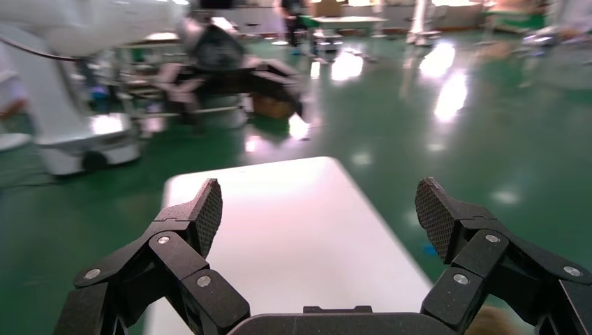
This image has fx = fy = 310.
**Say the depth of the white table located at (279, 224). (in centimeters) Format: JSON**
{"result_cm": 80.5}

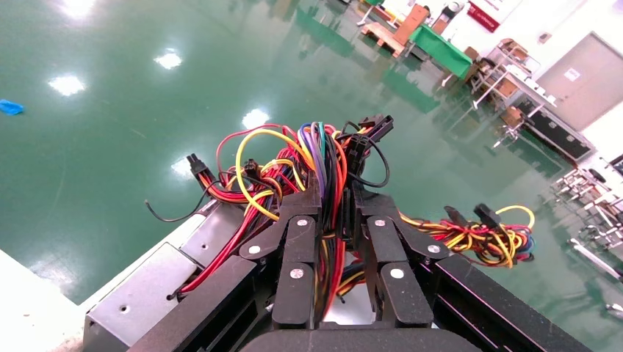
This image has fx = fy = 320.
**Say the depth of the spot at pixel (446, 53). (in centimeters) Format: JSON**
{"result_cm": 573.5}

